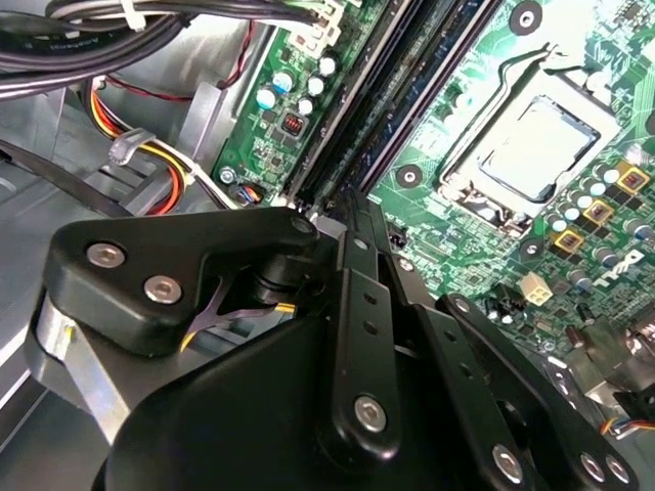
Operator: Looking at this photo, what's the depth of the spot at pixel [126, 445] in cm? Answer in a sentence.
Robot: The photo places the spot at pixel [126, 445] at a depth of 5.3 cm.
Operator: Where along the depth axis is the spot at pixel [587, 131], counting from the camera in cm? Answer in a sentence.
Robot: From where the picture was taken, the spot at pixel [587, 131] is about 16.8 cm away.
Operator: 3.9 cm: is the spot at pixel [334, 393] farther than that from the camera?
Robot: yes
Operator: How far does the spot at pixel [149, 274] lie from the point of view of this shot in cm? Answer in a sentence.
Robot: In this image, the depth of the spot at pixel [149, 274] is roughly 7.6 cm.
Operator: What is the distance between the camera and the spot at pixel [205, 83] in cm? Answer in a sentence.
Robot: From the lens, the spot at pixel [205, 83] is about 17.7 cm away.
